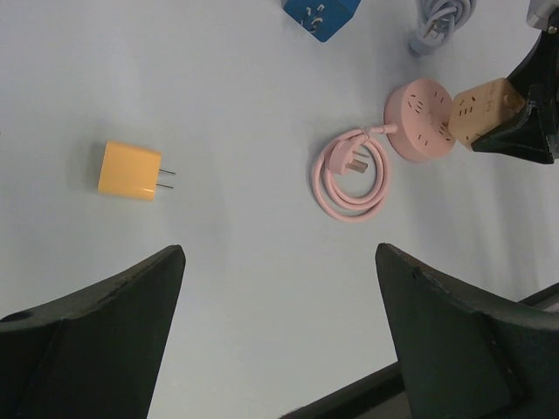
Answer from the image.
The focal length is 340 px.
Can you tell how far point <188, 379> is from the camera?
Answer:
12 inches
Can you tell how far point <518, 213> is from the camera?
Answer:
21 inches
Can you tell how far point <475, 92> is from the camera?
Answer:
15 inches
Can you tell how far point <147, 367> is from the camera?
Answer:
4 inches
Can you tell how far point <28, 41> is from the camera?
Answer:
10 inches
Can you tell how far point <118, 381> is from the camera?
Answer:
4 inches
Distance of point <324, 278> from the lens?
Answer:
15 inches
